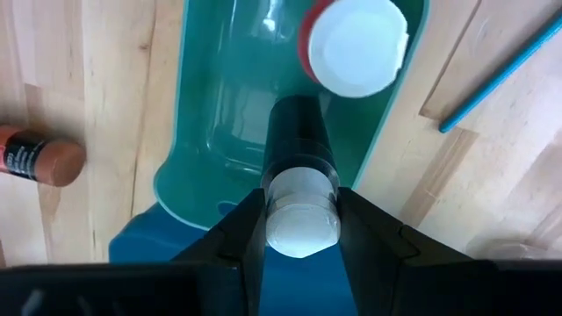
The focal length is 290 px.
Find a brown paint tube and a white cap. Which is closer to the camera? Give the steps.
Brown paint tube: at (44, 159), depth: about 19.1 cm
White cap: at (357, 40), depth: about 7.5 cm
Comparison: 7.5 < 19.1
Closer to the camera: white cap
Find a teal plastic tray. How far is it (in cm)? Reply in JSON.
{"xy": [241, 71], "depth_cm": 18.0}
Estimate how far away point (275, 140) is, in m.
0.132
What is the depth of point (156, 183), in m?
0.156
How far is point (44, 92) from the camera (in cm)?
20.1
